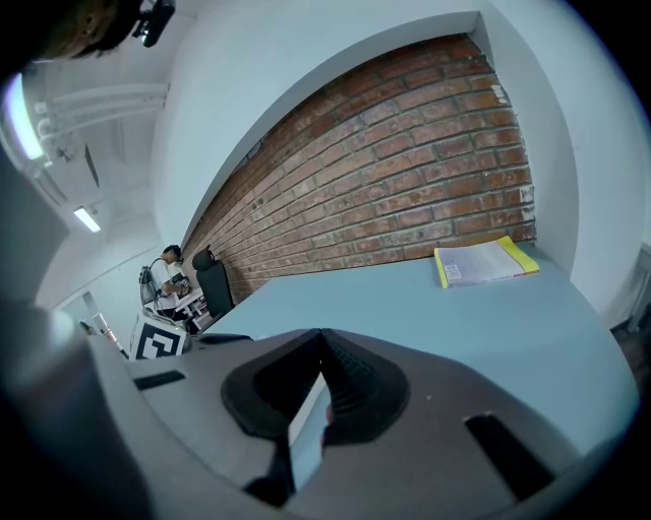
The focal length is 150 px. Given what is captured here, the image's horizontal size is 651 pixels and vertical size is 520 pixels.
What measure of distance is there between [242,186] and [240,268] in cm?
67.4

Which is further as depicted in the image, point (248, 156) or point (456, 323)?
point (248, 156)

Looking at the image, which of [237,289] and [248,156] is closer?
[248,156]

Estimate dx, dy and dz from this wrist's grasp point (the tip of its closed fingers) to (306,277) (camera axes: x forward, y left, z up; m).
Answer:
(0.640, 0.086, -0.054)

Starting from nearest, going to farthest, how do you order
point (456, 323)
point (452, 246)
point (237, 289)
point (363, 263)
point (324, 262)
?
1. point (456, 323)
2. point (452, 246)
3. point (363, 263)
4. point (324, 262)
5. point (237, 289)

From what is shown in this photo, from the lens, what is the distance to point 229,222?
3.204ft

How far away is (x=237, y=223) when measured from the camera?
0.926 m

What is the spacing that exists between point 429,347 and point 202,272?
158.8 centimetres

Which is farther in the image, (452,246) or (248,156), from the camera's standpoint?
(248,156)

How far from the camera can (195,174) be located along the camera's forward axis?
0.732m

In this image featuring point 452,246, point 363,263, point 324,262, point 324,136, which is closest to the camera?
point 452,246

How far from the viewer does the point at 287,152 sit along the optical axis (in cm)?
55.4

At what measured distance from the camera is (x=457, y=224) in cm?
38.6

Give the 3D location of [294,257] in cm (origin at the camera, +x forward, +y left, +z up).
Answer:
(79.1, 16.2, -0.7)

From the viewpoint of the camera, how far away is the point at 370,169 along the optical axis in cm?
44.8

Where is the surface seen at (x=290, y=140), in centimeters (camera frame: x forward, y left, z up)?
(52.4, 14.1, 46.6)

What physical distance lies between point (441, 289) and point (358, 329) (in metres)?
0.223

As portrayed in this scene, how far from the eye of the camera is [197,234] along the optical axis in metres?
1.418

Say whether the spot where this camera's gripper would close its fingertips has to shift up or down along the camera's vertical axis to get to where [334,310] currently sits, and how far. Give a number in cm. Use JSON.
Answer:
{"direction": "down", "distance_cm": 10.3}

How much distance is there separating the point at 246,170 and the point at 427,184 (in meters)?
0.822

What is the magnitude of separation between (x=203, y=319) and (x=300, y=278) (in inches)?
59.91

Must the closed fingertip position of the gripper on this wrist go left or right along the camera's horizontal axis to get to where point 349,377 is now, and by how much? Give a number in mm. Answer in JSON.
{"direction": "right", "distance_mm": 20}

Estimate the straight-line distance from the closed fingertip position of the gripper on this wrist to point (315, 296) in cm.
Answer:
44.9

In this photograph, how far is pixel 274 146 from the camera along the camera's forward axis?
0.567 meters

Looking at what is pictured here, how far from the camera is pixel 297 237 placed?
0.721 meters

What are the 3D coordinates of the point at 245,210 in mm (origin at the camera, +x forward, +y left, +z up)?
(830, 473, 269)

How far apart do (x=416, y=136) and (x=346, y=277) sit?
0.531 m
